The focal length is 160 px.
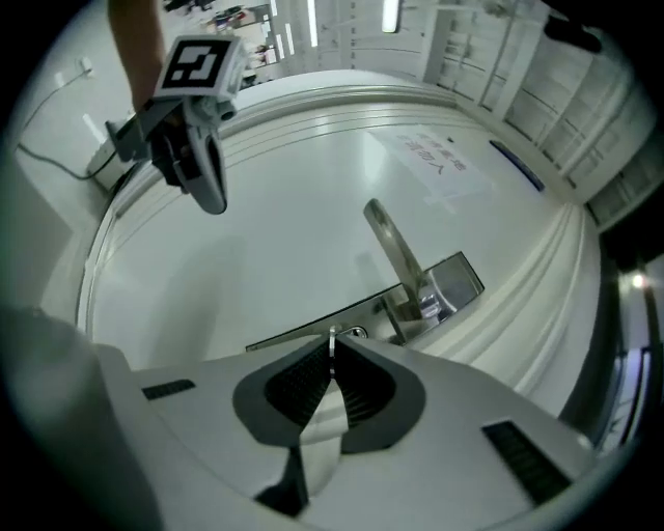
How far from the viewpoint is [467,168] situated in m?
0.301

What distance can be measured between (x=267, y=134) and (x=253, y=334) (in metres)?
0.570

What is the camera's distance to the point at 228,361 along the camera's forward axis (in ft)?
0.189

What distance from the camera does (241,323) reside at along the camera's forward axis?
7.44 inches

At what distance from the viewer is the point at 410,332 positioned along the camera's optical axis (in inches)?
6.49

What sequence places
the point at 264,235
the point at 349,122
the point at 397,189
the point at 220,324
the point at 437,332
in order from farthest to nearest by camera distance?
the point at 349,122, the point at 397,189, the point at 264,235, the point at 220,324, the point at 437,332

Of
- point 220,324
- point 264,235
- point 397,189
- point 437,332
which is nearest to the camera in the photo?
point 437,332

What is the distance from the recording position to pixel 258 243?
0.237 meters

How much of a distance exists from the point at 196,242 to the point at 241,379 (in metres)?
0.322

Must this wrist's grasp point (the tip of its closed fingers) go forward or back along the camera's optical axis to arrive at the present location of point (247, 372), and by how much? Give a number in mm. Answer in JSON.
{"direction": "back", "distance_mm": 54}

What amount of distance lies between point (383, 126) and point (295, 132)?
27.5 centimetres

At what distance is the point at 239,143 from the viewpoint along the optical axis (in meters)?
0.402

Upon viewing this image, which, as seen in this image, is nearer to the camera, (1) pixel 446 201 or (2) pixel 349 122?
(1) pixel 446 201

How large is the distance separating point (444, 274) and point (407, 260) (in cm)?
10.8

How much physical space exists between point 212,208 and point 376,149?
36.5 centimetres

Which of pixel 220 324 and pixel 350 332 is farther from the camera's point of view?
pixel 220 324

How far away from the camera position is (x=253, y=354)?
68 millimetres

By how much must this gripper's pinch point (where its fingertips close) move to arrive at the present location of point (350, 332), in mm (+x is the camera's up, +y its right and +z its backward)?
(-27, 24, -60)

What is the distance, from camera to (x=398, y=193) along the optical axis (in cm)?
26.4

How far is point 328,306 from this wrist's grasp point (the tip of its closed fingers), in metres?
0.087

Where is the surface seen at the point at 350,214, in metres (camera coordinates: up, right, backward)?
(0.077, 0.025, -0.249)

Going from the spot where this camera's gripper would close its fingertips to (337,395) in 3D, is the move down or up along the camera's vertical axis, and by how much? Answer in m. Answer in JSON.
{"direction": "down", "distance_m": 0.095}

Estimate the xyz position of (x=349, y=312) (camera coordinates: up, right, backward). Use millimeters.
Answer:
(-62, 17, -181)

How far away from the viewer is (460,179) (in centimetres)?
28.0

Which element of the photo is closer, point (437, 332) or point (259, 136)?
point (437, 332)

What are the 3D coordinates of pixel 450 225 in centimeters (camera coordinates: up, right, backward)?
(6.1, 20.1, -23.2)

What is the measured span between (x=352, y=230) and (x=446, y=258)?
152mm
